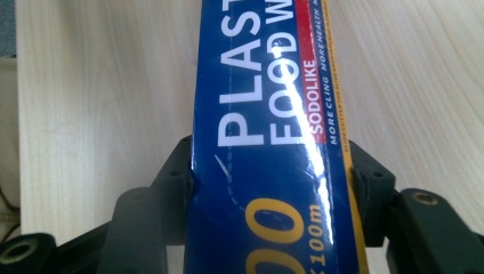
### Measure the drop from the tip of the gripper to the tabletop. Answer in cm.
7.2 cm.

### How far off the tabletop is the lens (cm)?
18.3 cm.

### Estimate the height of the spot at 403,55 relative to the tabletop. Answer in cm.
0.0 cm.

